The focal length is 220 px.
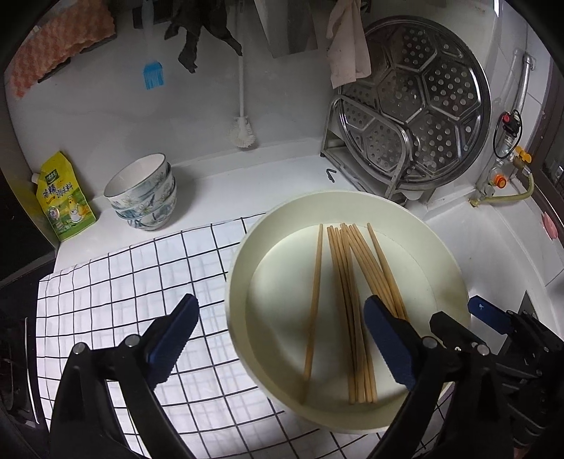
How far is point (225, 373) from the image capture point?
0.206 meters

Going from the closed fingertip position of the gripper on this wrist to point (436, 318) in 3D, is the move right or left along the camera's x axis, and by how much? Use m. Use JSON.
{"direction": "right", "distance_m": 0.114}

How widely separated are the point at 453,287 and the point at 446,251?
0.051 meters

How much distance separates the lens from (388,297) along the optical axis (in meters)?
0.244

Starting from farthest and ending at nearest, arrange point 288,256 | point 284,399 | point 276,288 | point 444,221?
point 444,221 > point 288,256 > point 276,288 > point 284,399

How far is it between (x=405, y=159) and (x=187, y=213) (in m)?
0.371

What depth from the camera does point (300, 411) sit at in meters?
0.135

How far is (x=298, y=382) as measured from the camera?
187 mm

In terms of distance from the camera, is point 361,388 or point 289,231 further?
point 289,231

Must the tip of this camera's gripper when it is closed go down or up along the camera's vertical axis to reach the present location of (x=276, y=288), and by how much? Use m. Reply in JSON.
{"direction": "down", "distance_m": 0.027}

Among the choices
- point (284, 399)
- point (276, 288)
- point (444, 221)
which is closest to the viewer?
point (284, 399)

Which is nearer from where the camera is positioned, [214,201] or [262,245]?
[262,245]

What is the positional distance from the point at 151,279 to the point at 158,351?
0.246 meters

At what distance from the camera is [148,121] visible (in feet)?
0.948

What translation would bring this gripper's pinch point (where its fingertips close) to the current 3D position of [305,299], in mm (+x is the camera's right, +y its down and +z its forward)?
(29, 40, 116)

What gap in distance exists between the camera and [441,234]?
0.356 metres

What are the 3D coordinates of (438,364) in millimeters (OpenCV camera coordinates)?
(57, 46, 53)

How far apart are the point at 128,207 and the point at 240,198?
19.9cm

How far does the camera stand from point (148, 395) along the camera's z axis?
0.140 feet

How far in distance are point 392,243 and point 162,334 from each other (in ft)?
1.042

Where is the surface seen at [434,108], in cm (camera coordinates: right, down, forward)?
(21.8, -18.2, 21.0)

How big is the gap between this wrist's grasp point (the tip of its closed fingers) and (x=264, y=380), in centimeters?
9.4

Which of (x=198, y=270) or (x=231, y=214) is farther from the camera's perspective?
(x=231, y=214)

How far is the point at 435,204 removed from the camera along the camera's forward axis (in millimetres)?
354

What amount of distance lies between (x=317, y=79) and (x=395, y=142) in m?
0.206

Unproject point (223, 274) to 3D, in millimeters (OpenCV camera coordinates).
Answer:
(-79, 51, 285)

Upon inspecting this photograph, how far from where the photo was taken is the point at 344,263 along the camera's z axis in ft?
0.905
